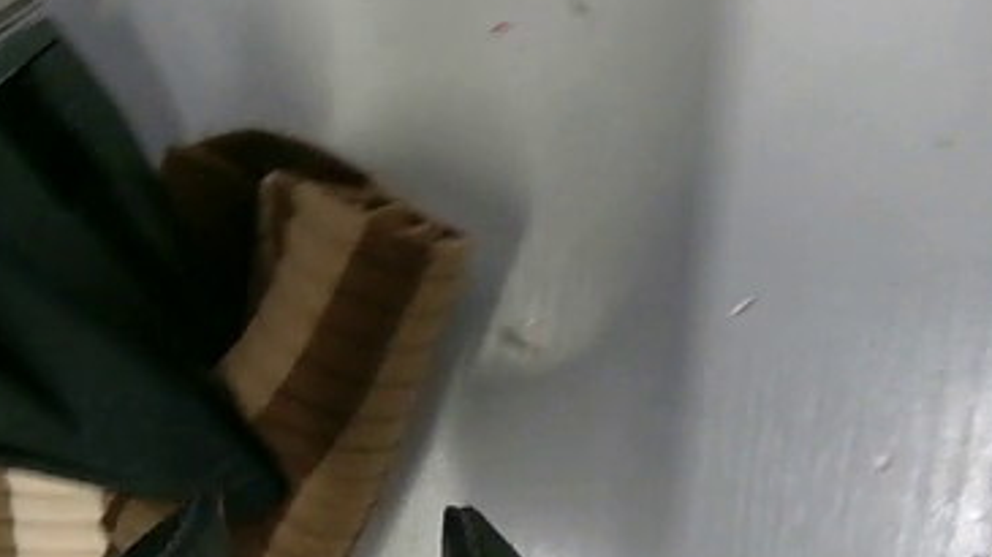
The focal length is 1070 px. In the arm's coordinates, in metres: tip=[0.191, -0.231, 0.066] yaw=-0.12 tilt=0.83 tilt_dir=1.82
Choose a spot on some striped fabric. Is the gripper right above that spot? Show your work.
Striped fabric: at (351, 270)
Going straight down, the gripper lands at: (459, 458)
Offset right in the picture ≈ -0.005 m
Offset up in the picture ≈ 0.036 m
Picture right, in the arm's axes = (cos(yaw), sin(yaw)) = (cos(-0.12), sin(-0.12)) = (0.993, -0.120)
Picture up, in the arm's axes = (-sin(yaw), cos(yaw)) = (0.120, 0.993)
Move = offset right * picture right + offset up * picture up = -0.005 * (0.993, -0.120) + 0.036 * (0.120, 0.993) = (-0.001, 0.036) m
Goal = tip + move = (0.191, -0.231) + (-0.001, 0.036) = (0.190, -0.195) m
Length of the move = sqrt((-0.001)^2 + 0.036^2) = 0.036 m
Lined up (within 0.02 m)? 0.036 >= 0.02, so no
